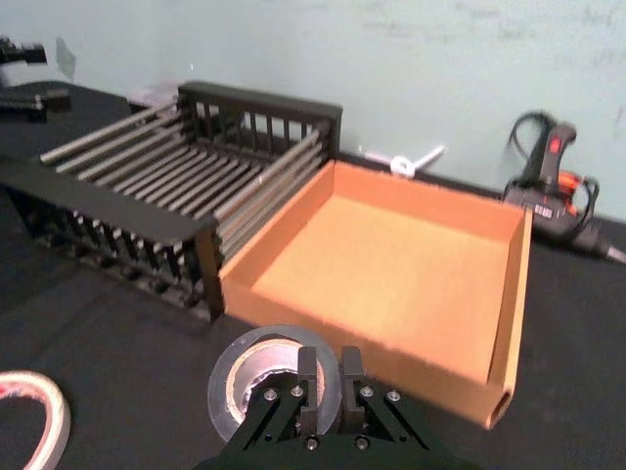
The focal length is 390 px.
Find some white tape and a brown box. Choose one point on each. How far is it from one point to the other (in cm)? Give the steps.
White tape: at (24, 384), depth ≈ 24.4 cm
Brown box: at (403, 269), depth ≈ 34.6 cm
Gap in the image plane ≈ 27.3 cm
Depth gap = 34.6 - 24.4 = 10.2 cm
Straight-line distance = √(gap in the image plane² + depth gap²) = √(27.3² + 10.2²) = 29.1 cm
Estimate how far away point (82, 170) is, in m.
0.39
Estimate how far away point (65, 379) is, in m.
0.26
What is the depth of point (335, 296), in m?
0.32
